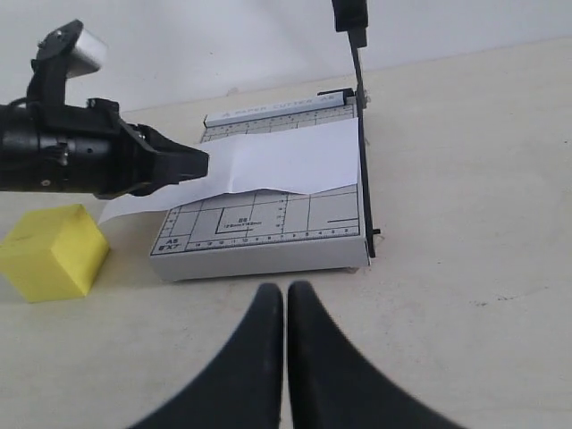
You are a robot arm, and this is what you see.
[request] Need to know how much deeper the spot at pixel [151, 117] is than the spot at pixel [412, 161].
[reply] 0.234 m
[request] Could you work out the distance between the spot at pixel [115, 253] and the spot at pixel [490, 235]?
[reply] 0.338 m
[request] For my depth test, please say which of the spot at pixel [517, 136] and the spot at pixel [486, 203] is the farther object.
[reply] the spot at pixel [517, 136]
